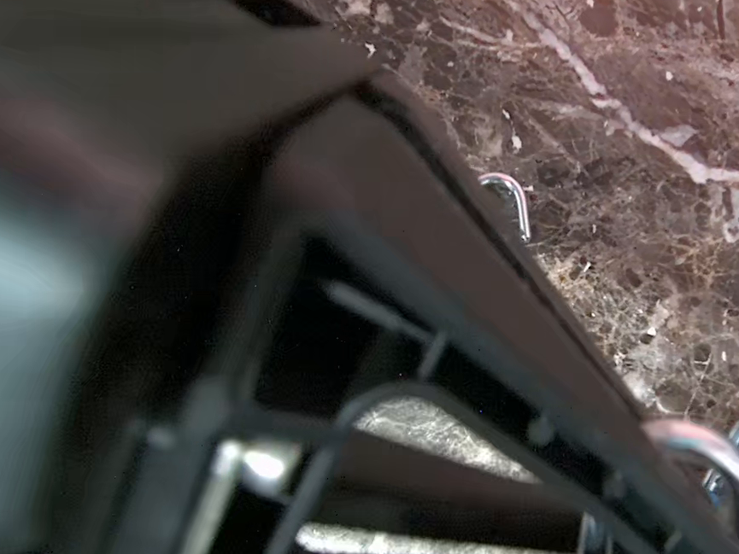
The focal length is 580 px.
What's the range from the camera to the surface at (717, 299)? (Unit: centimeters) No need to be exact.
around 19 cm
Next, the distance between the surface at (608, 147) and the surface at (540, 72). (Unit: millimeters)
around 44 mm
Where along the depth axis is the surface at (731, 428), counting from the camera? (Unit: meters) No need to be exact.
around 0.18 m
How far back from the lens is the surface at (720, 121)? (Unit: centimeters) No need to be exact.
around 21 cm
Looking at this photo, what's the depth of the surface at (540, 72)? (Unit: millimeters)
around 242 mm
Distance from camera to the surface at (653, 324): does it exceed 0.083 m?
yes
